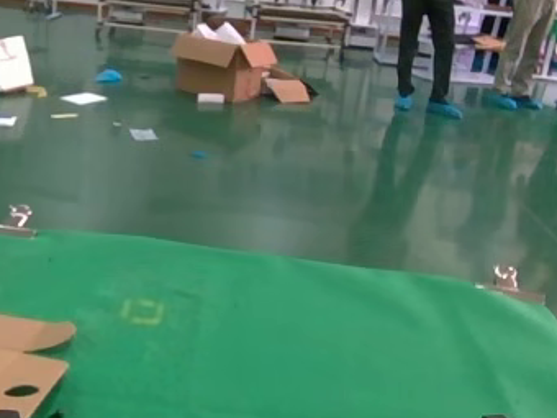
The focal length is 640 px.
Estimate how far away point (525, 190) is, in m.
3.31
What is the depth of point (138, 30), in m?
6.23
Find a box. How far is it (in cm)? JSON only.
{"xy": [210, 68], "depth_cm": 427.8}
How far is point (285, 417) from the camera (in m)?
0.51
